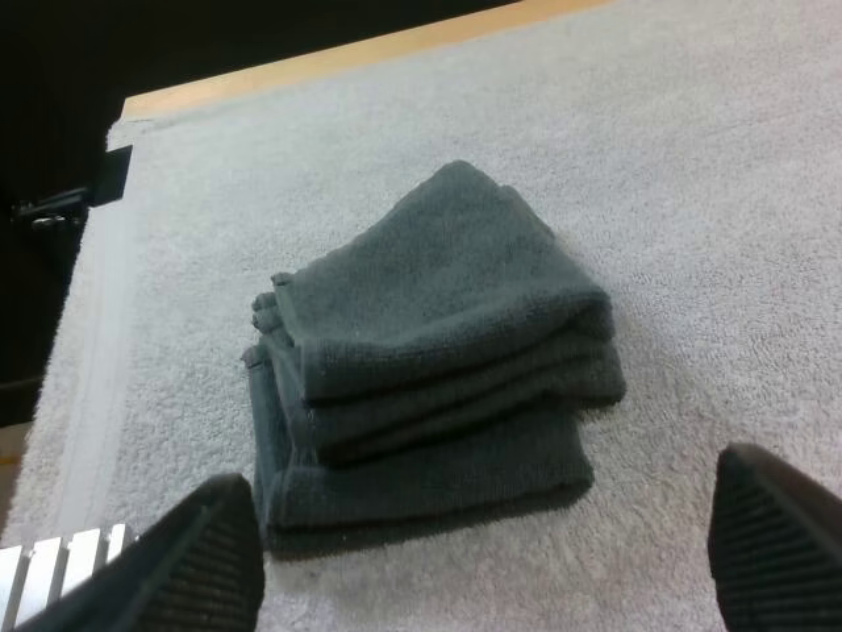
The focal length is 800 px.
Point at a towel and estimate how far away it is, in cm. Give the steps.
Location: (461, 279)
Endpoints: (275, 307), (556, 246)
Apparent size = sqrt((556 - 275)^2 + (307 - 246)^2) = 288 px
Real size: about 14.6 cm
Depth = focal length * real size / apparent size = 800 * 14.6 / 288 = 40.6 cm
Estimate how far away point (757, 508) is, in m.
0.088
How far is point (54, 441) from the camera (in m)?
0.439
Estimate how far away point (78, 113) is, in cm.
90.9
